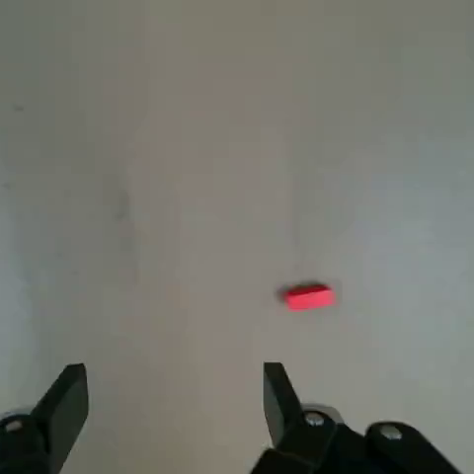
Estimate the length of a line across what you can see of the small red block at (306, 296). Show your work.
True span ≈ 3.4 cm
Endpoints: (284, 300), (332, 293)
Apparent span = √((332 − 284)² + (300 − 293)²) = 49 px
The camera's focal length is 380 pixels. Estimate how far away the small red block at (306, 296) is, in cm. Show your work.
Distance = focal length × true span ÷ apparent span = 380 × 3.4 ÷ 49 = 26.4 cm
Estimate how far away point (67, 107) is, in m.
0.26
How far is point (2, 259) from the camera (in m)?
0.29
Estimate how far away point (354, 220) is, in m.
0.27
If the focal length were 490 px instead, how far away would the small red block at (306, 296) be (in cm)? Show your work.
Distance = focal length × true span ÷ apparent span = 490 × 3.4 ÷ 49 = 34.0 cm
